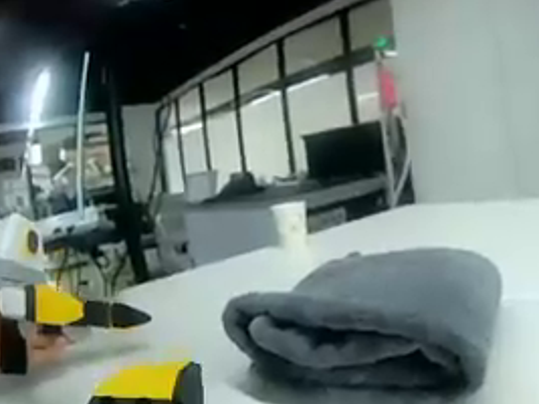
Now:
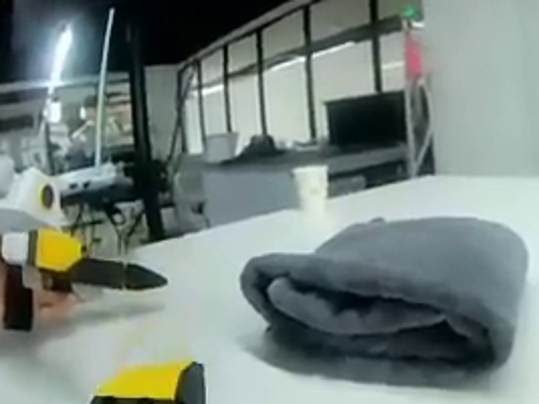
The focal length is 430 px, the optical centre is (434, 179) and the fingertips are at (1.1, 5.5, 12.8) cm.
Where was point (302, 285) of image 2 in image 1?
[281, 322]
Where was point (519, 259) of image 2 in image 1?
[492, 285]
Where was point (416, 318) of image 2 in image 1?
[391, 348]
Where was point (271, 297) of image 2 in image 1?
[253, 335]
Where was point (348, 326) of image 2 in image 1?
[326, 359]
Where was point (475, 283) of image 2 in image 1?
[446, 312]
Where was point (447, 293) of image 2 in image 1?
[417, 324]
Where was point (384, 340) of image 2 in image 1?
[362, 371]
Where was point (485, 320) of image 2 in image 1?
[456, 347]
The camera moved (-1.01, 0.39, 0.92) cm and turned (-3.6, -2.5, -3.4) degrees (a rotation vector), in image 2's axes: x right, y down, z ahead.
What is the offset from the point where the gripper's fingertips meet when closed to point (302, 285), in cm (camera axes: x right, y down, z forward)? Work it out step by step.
Same point in image 1: (281, 322)
Lens distortion: too large to triangulate
Estimated depth ≈ 26.8 cm
Right of the camera ≈ -8.7 cm
Down from the camera ≈ 7.0 cm
Offset = (right, down, depth) − fingertips = (-8.7, 7.0, 26.8) − (1.1, 5.5, 12.8) = (-9.8, 1.5, 14.0) cm
Between the fingers? no
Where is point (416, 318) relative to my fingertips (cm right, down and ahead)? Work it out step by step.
Same point in image 1: (391, 348)
Lens distortion: too large to triangulate
Estimated depth ≈ 24.0 cm
Right of the camera ≈ -1.0 cm
Down from the camera ≈ 8.0 cm
Offset = (right, down, depth) − fingertips = (-1.0, 8.0, 24.0) − (1.1, 5.5, 12.8) = (-2.1, 2.5, 11.2) cm
Between the fingers? no
